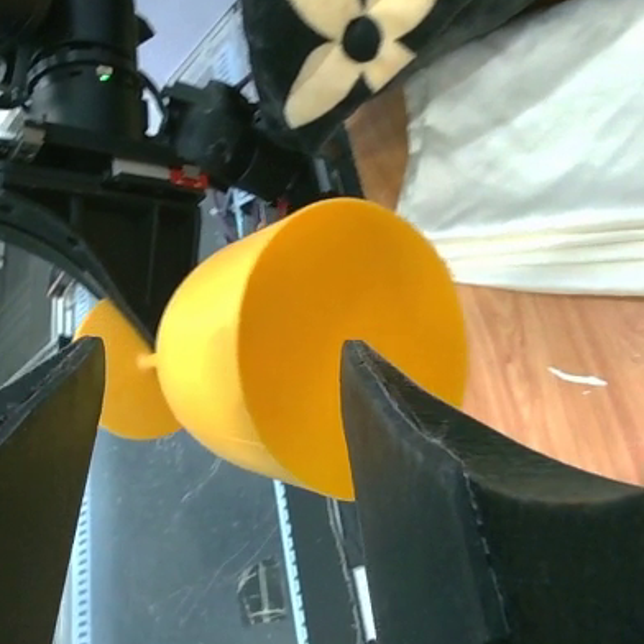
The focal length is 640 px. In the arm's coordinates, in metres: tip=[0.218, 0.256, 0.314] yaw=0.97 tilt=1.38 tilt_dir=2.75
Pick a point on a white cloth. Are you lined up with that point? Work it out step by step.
White cloth: at (593, 143)
Where the gripper would land if lowered vertically: (297, 373)
Offset right in the image ~ 0.010 m
Offset up in the image ~ 0.190 m
Image right, in the arm's axes = (cos(yaw), sin(yaw)) = (cos(0.97), sin(0.97)) = (0.565, 0.825)
Image up, in the arm's axes = (-sin(yaw), cos(yaw)) = (-0.825, 0.565)
Move = offset right * image right + offset up * image up = 0.010 * (0.565, 0.825) + 0.190 * (-0.825, 0.565) = (-0.151, 0.116) m
New position = tip + move = (0.218, 0.256) + (-0.151, 0.116) = (0.067, 0.372) m
Length of the move = sqrt((-0.151)**2 + 0.116**2) = 0.190 m
Lined up (within 0.02 m)? 0.190 >= 0.02, so no
